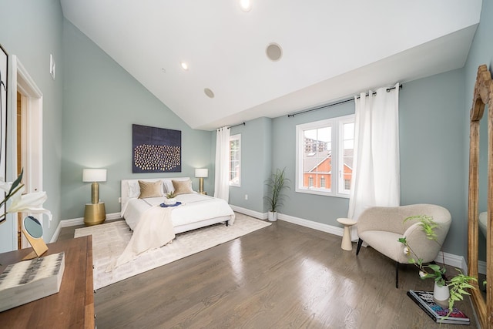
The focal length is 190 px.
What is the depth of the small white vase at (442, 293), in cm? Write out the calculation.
Edge pixels: (443, 285), (443, 307)
Real size ≈ 19.2 cm
Apparent size = 307 − 285 = 22 px
Depth = focal length × real size / apparent size = 190 × 19.2 / 22 = 165.8 cm
